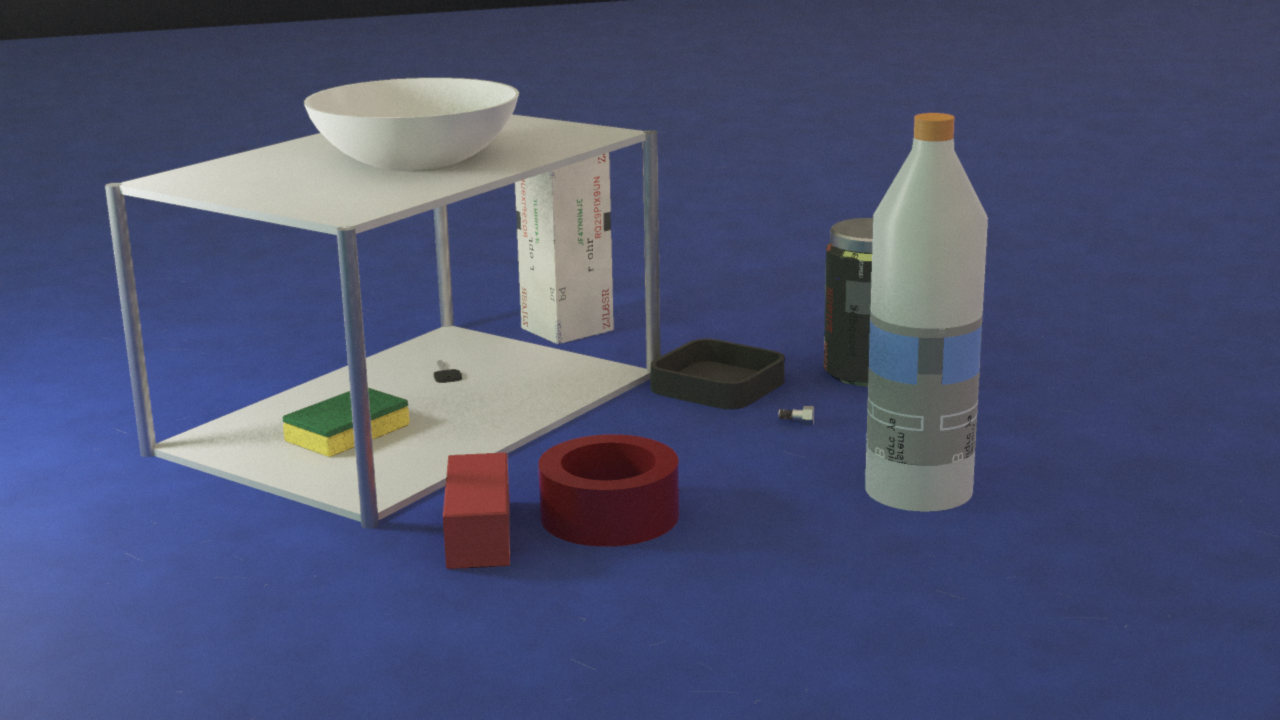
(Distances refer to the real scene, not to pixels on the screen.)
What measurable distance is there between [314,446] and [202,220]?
2.940 feet

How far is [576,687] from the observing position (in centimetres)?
107.4

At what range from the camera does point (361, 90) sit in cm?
149.3

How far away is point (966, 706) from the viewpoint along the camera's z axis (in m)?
1.043

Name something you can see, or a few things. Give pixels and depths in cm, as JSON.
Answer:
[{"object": "bolt", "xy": [799, 415], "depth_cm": 149.3}, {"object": "key", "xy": [446, 374], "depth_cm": 160.9}]

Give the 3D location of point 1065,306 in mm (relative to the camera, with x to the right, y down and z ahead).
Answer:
(469, -59, 1808)

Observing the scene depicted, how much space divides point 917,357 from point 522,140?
0.450 meters

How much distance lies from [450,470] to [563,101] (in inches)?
70.24

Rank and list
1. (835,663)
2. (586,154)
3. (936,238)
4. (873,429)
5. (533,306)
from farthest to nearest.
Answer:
(533,306), (586,154), (873,429), (936,238), (835,663)

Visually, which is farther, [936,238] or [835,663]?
[936,238]

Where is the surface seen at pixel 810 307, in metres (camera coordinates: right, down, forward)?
(0.189, -0.058, 1.822)

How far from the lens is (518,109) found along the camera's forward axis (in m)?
2.930

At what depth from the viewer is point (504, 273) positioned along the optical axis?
196.8 centimetres

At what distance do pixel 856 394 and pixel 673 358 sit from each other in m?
0.183

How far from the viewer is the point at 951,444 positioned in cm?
130.2

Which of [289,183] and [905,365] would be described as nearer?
[905,365]

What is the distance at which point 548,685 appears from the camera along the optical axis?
3.533 ft

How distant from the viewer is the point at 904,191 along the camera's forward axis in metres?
1.254
